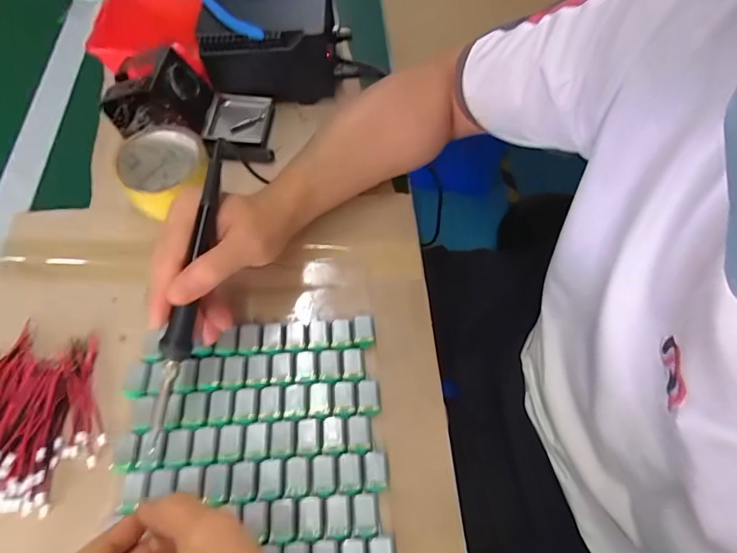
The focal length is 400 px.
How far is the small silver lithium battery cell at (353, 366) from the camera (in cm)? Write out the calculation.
Edge pixels: (353, 348), (353, 380)
Actual span ≈ 2.6 cm
Span in the image = 380 − 348 = 32 px
Distance from the camera = focal length × actual span / span in the image = 400 × 2.6 / 32 = 32.5 cm
